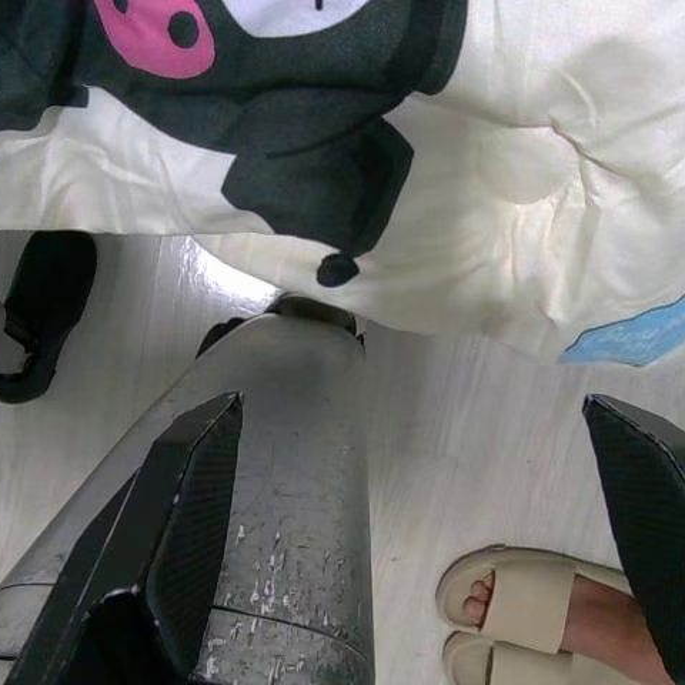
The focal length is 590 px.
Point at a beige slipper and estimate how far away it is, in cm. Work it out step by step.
Location: (533, 578)
Edge pixels: (520, 645), (543, 551)
Size in pixels = √((543 − 520)² + (645 − 551)²) = 97 px
Physical size ≈ 10.9 cm
Distance = focal length × physical size ÷ size in pixels = 590 × 10.9 ÷ 97 = 66.3 cm
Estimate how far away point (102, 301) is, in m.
0.649
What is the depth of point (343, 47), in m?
0.171
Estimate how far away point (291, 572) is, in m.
0.117
